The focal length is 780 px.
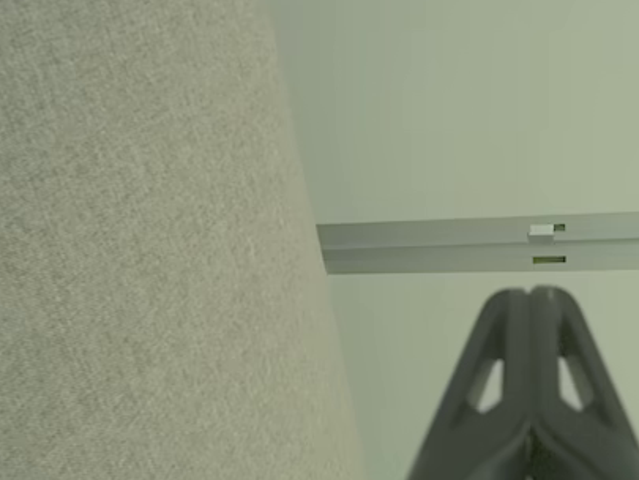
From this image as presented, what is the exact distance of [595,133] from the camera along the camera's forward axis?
70.6cm

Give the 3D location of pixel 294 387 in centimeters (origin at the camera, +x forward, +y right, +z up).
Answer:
(39.8, -1.1, -7.4)

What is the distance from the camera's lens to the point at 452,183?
0.77 meters

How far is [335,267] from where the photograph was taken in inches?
33.59

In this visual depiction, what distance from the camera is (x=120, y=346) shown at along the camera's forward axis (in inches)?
10.40

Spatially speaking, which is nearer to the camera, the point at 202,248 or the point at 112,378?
the point at 112,378

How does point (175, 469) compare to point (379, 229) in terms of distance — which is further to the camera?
point (379, 229)

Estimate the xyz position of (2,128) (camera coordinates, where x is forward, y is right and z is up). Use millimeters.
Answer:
(222, -79, 28)

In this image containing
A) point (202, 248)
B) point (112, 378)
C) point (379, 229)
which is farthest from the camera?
point (379, 229)

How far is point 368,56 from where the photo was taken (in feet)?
2.42

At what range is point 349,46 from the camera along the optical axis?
73.7 cm

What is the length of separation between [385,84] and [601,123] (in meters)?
0.21

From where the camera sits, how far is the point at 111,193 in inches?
10.39

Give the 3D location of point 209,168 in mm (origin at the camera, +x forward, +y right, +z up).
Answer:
(325, -42, 28)

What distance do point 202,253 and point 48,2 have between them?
108 mm

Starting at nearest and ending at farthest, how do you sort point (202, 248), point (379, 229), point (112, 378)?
point (112, 378) < point (202, 248) < point (379, 229)

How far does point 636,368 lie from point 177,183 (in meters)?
0.67

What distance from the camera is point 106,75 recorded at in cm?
26.5

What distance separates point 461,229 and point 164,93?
537 mm

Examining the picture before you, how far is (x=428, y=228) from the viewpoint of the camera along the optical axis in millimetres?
802

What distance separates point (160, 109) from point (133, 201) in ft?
0.13

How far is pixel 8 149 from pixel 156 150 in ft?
0.23
